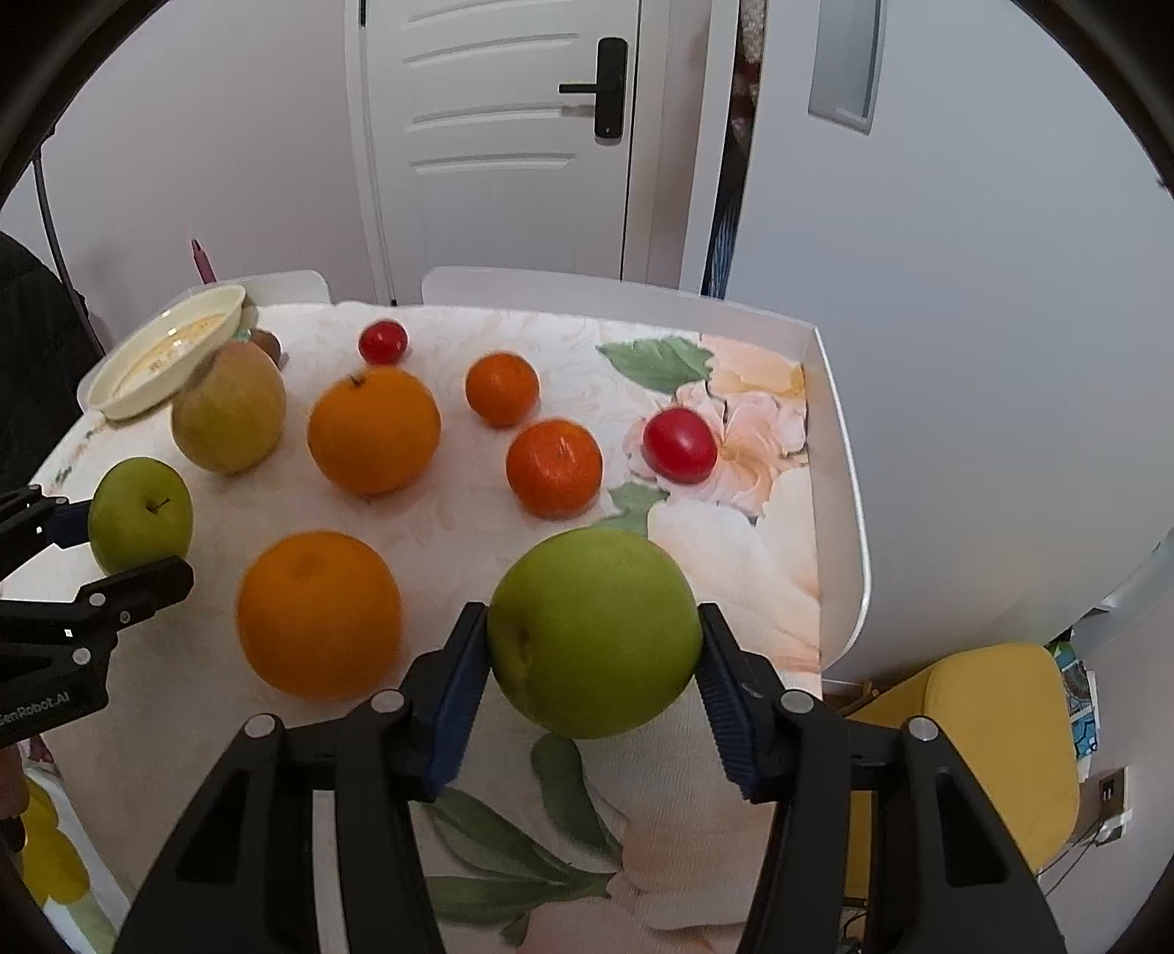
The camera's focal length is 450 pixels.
[request] Compute the depth of the big yellowish apple at (593, 621) in camera coordinates. A rough figure will do.
[reply] Approximately 9 cm.
[request] 10 cm: is the big yellowish apple at (593, 621) wider than that?
[reply] No
